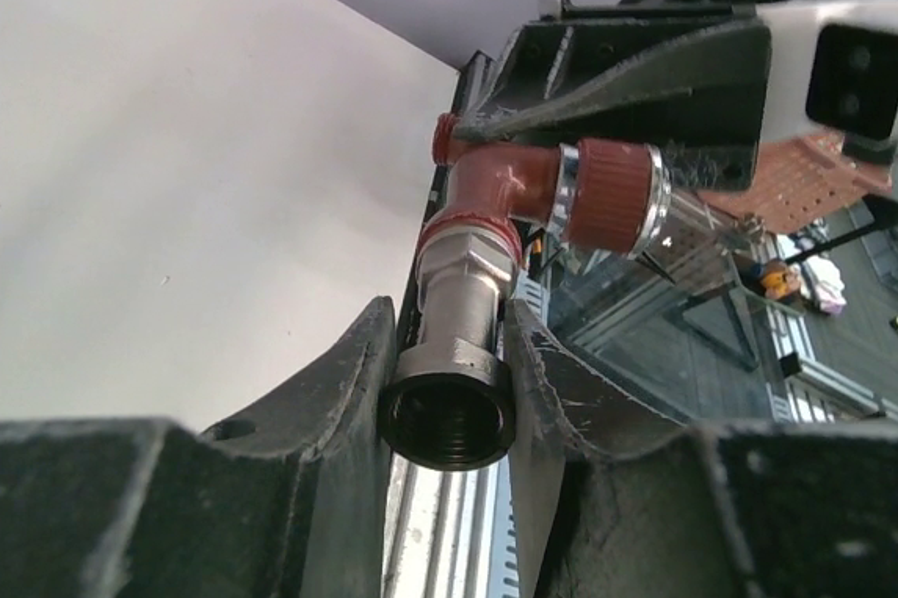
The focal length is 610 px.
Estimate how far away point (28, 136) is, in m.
0.442
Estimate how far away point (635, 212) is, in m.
0.193
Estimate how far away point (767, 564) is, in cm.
2.9
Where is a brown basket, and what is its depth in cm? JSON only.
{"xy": [806, 180], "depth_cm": 86.9}
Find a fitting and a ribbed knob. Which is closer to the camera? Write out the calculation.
Fitting: at (447, 412), depth: about 12.9 cm
Ribbed knob: at (615, 180), depth: about 19.3 cm
Compare the depths: 12.9 < 19.3
Closer to the camera: fitting
